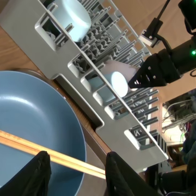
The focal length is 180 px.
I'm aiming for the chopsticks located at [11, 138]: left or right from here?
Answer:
I'd say left.
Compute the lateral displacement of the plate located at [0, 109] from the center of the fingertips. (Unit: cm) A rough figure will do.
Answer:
About 12 cm left, I think.
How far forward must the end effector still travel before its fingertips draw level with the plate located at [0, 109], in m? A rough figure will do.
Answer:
Roughly 0.16 m ahead of the tips.
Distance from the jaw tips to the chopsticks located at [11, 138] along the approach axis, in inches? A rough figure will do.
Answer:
About 5 in.
